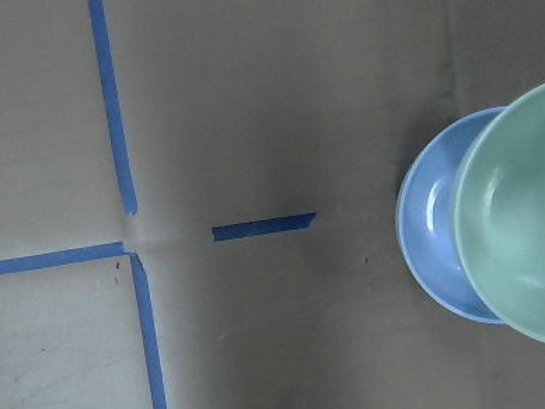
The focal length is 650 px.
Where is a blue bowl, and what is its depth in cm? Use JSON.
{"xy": [423, 202], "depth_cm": 43.6}
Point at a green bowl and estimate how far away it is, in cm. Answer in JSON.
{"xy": [544, 179], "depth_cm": 43.2}
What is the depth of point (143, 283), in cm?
46.6
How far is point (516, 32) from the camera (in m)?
0.443
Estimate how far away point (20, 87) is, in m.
0.451
